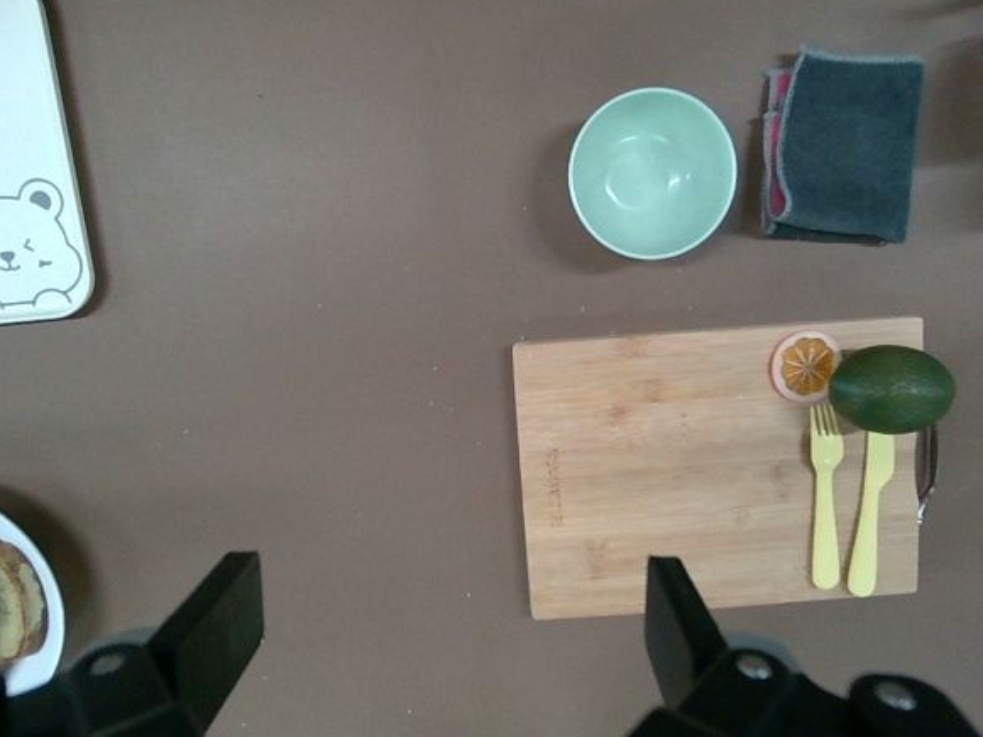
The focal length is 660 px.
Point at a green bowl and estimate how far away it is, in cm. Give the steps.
Location: (652, 174)
Edges: (652, 88), (652, 259)
Size in pixels = 259 − 88 = 171 px
Physical size ≈ 12.0 cm
Depth = focal length × physical size ÷ size in pixels = 660 × 12.0 ÷ 171 = 46.3 cm
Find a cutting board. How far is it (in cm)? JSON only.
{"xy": [662, 448], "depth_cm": 53.1}
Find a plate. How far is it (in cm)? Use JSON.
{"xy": [34, 670], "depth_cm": 54.8}
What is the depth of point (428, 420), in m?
0.545
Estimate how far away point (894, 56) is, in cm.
49.3
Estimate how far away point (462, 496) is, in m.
0.553
